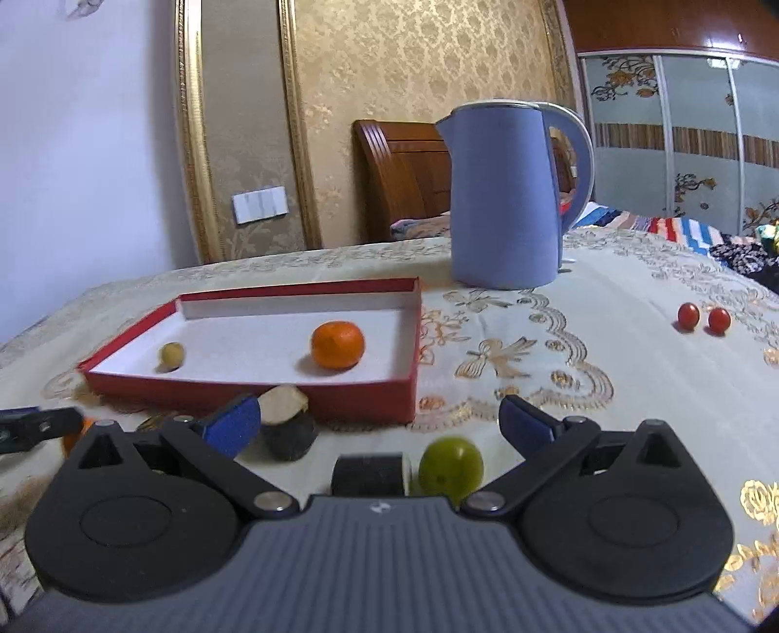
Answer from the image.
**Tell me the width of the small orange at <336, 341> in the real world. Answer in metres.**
0.043

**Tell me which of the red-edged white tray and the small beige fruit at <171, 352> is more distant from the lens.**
red-edged white tray

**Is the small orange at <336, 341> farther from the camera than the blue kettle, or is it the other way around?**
blue kettle

